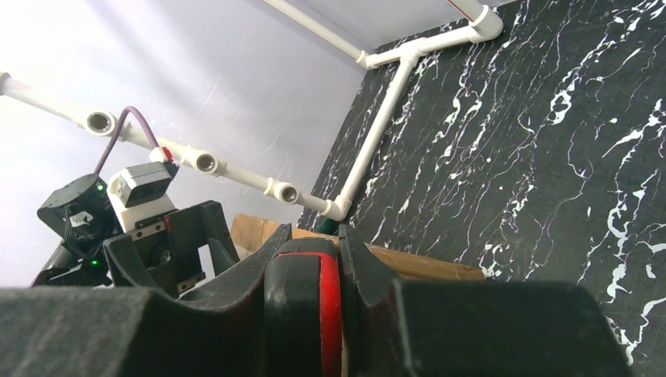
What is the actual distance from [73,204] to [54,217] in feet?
0.101

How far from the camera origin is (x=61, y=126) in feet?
2.352

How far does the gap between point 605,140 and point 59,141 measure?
3.087 feet

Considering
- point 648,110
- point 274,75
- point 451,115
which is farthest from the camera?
point 274,75

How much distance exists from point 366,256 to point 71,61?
86.2 centimetres

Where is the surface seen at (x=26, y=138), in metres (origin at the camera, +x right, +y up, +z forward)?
(-0.639, 0.111, 0.699)

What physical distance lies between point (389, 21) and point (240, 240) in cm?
58.8

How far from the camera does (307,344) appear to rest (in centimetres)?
8.7

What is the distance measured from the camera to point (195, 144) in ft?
2.692

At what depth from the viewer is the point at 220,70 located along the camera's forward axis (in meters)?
0.805

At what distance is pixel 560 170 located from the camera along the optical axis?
0.357m

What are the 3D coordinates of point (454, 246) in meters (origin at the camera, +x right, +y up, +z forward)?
(0.156, -0.070, 0.438)

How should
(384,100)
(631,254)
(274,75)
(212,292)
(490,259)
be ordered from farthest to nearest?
(274,75), (384,100), (490,259), (631,254), (212,292)

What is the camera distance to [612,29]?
367 millimetres

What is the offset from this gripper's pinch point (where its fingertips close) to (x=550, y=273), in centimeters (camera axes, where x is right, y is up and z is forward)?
(21.8, -6.2, 17.9)

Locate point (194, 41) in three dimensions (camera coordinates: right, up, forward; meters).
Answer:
(-0.318, 0.344, 0.771)

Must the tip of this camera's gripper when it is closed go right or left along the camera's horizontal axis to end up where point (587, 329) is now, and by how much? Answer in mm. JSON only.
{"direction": "right", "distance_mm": 31}

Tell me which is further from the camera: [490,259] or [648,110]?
[490,259]

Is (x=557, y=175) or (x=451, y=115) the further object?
(x=451, y=115)

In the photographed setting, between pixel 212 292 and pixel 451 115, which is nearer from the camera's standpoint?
pixel 212 292

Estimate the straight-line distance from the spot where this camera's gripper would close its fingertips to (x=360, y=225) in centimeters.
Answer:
49.6

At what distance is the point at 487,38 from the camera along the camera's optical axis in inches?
20.39

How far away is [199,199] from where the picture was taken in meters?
0.851

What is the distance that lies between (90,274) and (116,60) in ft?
1.757

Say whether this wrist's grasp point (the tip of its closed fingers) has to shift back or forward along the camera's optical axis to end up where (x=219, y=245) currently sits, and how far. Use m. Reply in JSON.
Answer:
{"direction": "forward", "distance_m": 0.237}

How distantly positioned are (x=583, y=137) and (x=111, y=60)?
0.854 m

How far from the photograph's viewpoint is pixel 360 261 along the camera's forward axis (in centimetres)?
9.9
